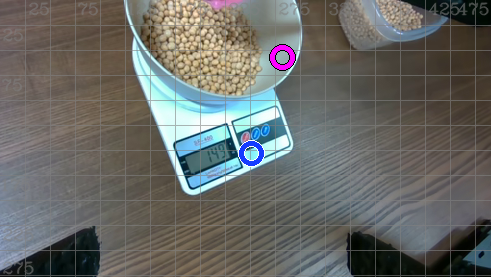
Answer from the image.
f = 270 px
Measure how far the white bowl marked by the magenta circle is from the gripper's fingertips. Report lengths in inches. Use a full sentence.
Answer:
The straight-line distance between the gripper tips and the white bowl marked by the magenta circle is 9.0 in.
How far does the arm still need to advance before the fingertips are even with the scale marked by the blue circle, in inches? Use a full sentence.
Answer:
To be level with the scale marked by the blue circle, the gripper must still advance 8.5 in.
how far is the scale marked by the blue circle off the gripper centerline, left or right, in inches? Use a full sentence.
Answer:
In the left-right direction, the scale marked by the blue circle is displaced from the claw by 1.0 in to the right.
